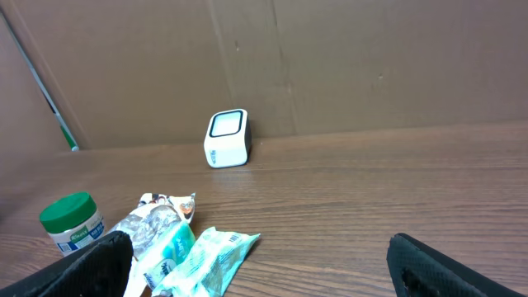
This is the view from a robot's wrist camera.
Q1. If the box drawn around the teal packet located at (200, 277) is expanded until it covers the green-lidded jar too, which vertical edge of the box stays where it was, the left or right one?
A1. right

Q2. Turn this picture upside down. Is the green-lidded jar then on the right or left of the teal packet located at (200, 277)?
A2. right

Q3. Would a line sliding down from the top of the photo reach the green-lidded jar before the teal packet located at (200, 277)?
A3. yes

